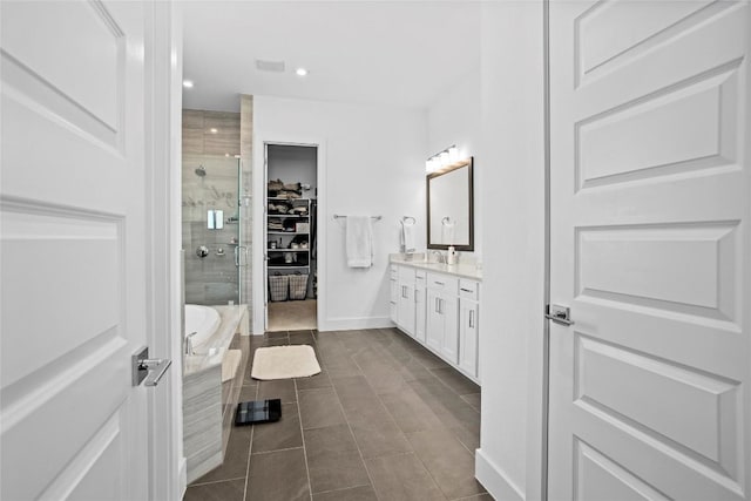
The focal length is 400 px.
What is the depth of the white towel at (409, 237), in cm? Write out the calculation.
Edges: (408, 217), (409, 252)
Real size ≈ 43.9 cm
Size in pixels = √((409 − 408)² + (252 − 217)²) = 35 px
Depth = focal length × real size ÷ size in pixels = 400 × 43.9 ÷ 35 = 501.7 cm
